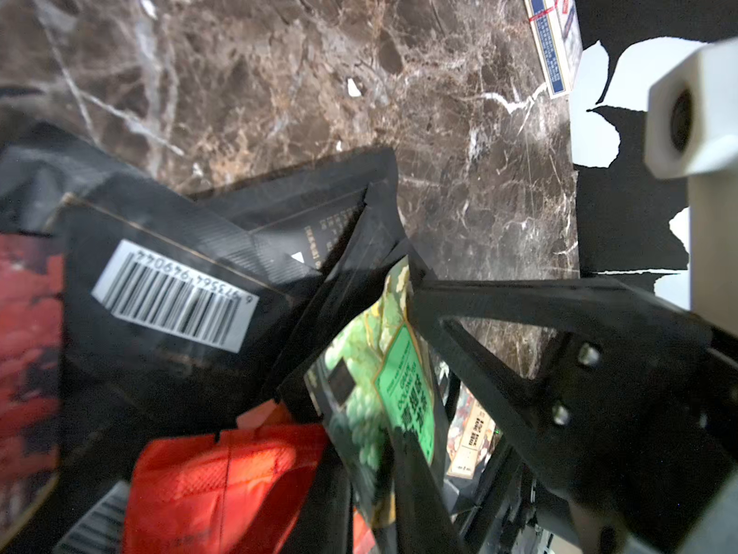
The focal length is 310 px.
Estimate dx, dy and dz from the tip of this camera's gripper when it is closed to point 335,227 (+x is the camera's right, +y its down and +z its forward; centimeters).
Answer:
(-1.7, -6.5, 2.0)

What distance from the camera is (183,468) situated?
0.073 m

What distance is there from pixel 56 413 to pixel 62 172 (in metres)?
0.046

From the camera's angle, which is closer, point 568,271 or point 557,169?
point 557,169

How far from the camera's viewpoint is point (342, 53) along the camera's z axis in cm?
11.8

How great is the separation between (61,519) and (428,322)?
10.3cm

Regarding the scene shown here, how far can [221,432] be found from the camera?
0.271 feet

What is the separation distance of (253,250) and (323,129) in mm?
50

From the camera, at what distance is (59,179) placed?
0.066m

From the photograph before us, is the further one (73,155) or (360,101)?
(360,101)

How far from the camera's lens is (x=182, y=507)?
7.2 centimetres

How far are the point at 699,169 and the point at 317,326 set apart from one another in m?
0.129

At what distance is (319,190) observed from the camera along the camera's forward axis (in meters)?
0.110

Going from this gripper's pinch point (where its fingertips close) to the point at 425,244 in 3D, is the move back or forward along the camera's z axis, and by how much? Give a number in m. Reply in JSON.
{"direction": "forward", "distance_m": 0.062}

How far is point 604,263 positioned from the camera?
17.03 inches

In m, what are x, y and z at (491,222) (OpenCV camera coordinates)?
(0.085, -0.035, 0.209)

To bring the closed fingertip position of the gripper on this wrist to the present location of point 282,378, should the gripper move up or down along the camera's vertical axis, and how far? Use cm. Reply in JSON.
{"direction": "up", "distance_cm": 1.8}

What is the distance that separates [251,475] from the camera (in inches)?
3.02

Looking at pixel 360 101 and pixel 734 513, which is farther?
pixel 360 101

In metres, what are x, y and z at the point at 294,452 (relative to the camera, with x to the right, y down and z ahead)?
(-0.019, 0.042, 0.081)

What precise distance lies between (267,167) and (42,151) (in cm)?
5.0

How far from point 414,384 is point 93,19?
12.6 centimetres

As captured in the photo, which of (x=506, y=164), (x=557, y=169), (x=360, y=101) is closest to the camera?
(x=360, y=101)

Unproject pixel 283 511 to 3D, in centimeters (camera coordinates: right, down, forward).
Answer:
(-2.1, 5.4, 7.9)

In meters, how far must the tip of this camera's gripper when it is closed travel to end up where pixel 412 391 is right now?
0.019

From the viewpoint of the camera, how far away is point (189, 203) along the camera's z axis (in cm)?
8.1

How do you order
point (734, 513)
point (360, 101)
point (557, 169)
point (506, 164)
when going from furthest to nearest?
point (557, 169)
point (506, 164)
point (360, 101)
point (734, 513)
